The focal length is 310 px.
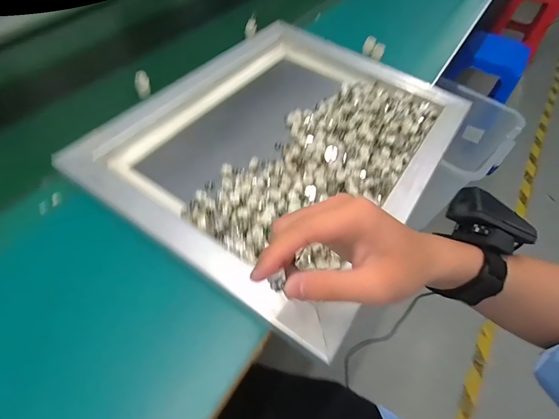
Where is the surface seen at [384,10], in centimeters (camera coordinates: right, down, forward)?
(43.6, -82.8, 133.6)

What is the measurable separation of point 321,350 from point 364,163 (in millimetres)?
261

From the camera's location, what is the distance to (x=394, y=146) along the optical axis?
0.469 meters

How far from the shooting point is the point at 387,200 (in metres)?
0.418

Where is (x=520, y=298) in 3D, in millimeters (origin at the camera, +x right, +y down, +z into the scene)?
(223, 83, 289)

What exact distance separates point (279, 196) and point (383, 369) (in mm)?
962

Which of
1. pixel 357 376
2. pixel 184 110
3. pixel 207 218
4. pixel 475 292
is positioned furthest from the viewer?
pixel 357 376

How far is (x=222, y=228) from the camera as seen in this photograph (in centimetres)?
38.0

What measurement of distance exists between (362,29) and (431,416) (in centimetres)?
156.4

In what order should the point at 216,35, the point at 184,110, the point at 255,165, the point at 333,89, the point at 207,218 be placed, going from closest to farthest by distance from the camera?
the point at 207,218 → the point at 255,165 → the point at 184,110 → the point at 333,89 → the point at 216,35

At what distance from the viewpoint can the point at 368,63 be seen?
61.7 cm

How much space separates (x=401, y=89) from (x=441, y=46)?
853mm

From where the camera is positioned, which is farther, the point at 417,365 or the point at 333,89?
the point at 417,365

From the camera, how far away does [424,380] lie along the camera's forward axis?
3.475 feet

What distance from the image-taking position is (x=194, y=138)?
0.481 metres

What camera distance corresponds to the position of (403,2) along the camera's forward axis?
1265 mm

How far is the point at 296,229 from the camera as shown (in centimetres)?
19.9

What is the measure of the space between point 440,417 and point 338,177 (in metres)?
1.035

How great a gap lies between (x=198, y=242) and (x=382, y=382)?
102.2 centimetres

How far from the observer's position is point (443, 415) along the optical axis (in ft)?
3.322

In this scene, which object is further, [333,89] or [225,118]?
[333,89]

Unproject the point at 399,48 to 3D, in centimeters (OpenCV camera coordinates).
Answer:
(51.3, -69.3, 137.4)
